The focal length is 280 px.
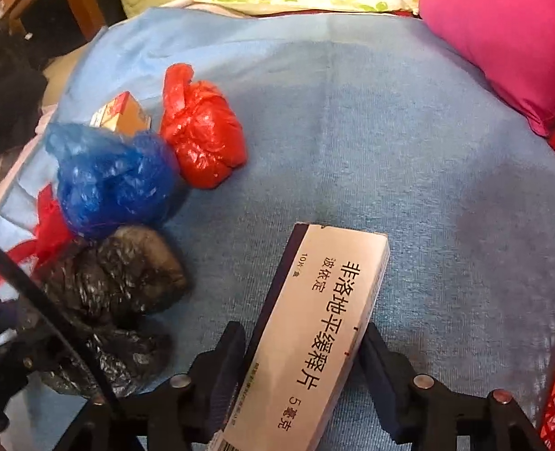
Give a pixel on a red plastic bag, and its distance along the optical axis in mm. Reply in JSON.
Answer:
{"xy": [203, 138], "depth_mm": 159}

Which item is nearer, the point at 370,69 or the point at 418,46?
the point at 370,69

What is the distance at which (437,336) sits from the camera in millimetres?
111

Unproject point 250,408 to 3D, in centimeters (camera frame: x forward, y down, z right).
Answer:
(8.6, 6.6, -1.1)

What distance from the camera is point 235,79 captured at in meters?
0.266

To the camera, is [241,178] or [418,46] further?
[418,46]

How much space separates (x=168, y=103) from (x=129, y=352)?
150 millimetres

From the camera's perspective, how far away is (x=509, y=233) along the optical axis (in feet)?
0.426

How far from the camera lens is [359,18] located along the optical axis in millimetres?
361

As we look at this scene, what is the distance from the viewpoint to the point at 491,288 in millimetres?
116

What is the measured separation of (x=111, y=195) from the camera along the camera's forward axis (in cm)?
13.5

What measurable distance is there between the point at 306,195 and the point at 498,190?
0.134 m

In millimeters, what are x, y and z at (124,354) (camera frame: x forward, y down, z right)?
(104, 57, -72)

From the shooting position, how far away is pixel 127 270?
4.94 inches

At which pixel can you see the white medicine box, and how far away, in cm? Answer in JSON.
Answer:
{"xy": [317, 356], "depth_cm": 9.0}

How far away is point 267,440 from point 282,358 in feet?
0.105

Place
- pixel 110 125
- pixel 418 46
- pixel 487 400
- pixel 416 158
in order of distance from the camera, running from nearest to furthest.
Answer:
1. pixel 487 400
2. pixel 416 158
3. pixel 110 125
4. pixel 418 46

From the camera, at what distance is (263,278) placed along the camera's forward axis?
0.141 m

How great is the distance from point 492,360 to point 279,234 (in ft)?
0.445
